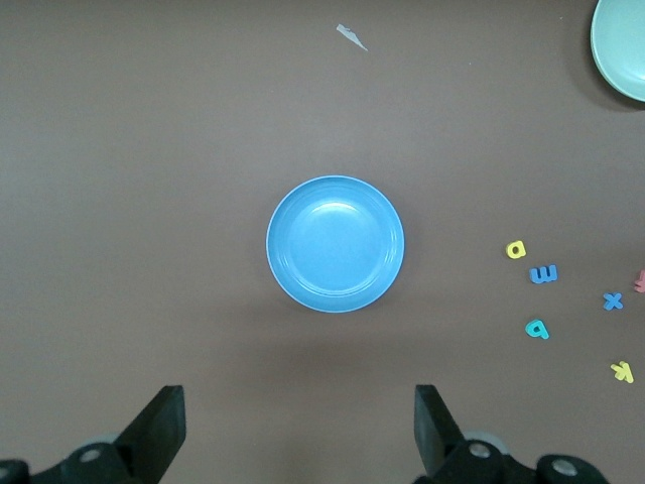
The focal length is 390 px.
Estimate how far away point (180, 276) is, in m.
0.60
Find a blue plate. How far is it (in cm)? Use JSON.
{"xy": [335, 234], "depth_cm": 57.7}
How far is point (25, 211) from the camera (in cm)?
59.5
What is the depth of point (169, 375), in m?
0.61
